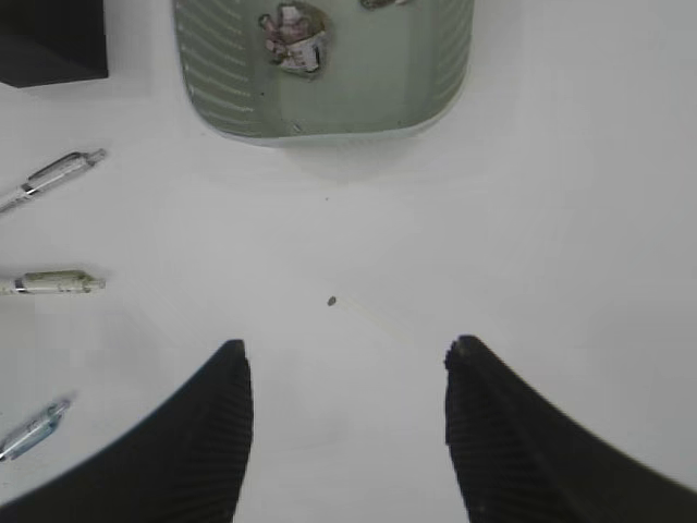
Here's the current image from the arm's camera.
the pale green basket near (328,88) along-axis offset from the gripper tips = 27 centimeters
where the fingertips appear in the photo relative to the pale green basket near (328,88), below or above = below
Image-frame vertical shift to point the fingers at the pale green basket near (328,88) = up
